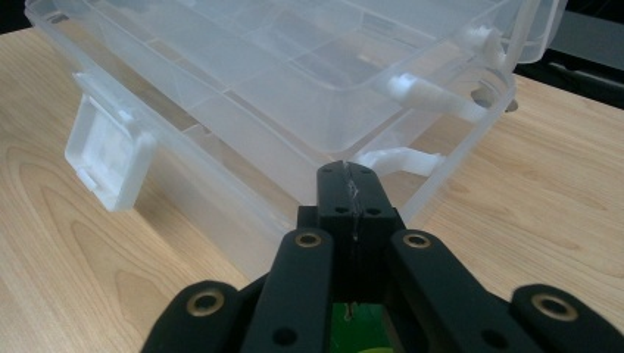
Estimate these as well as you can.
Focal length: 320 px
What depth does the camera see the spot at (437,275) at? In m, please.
~0.061 m

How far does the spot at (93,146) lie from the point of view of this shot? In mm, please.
~196 mm

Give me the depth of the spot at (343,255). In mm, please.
~81 mm

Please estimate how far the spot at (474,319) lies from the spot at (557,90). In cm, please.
~46.0 cm

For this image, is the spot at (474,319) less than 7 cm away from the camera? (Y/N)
Y

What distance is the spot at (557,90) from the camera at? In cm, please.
~39.3 cm

